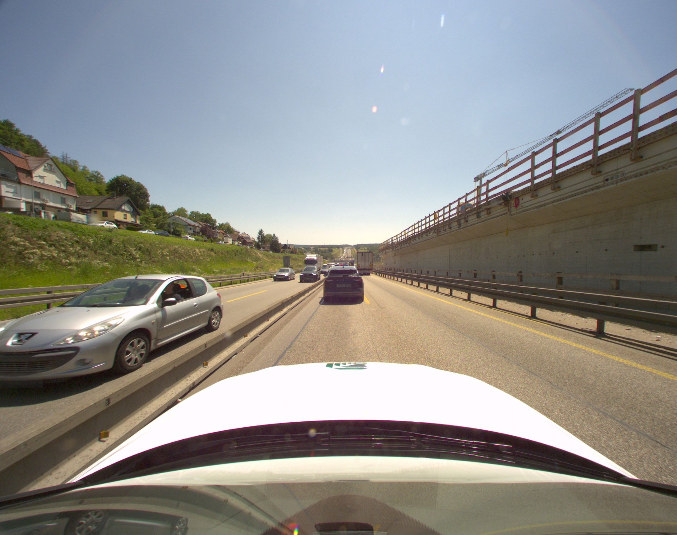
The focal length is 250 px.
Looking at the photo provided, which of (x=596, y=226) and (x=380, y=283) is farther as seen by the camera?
(x=380, y=283)

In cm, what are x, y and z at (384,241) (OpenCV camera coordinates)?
(858, -508, 5280)

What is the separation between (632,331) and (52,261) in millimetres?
31365

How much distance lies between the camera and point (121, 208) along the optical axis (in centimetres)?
6334

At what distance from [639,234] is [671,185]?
1694mm

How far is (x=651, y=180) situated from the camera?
23.1 ft

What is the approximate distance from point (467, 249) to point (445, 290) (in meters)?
5.76

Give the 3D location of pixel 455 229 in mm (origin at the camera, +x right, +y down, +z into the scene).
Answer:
(8500, -2742, 19206)

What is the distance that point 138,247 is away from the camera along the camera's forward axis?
30.6 m

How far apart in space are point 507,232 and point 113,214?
80087 millimetres

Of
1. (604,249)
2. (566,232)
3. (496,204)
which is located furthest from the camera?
(496,204)

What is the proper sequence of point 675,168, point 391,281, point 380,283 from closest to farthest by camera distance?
point 675,168
point 380,283
point 391,281

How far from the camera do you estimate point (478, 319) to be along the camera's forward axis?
7272 mm

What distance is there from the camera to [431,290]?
627 inches

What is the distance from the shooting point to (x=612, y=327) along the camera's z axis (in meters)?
6.19

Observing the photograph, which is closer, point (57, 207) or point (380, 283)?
point (380, 283)

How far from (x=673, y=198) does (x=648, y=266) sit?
78.2 inches

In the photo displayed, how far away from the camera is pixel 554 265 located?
443 inches

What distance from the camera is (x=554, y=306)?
6572 mm

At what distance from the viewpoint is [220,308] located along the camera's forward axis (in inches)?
256

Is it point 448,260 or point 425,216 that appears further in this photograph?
point 425,216

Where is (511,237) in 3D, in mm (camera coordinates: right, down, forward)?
(9605, -1584, 14445)

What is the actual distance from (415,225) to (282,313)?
82.7ft
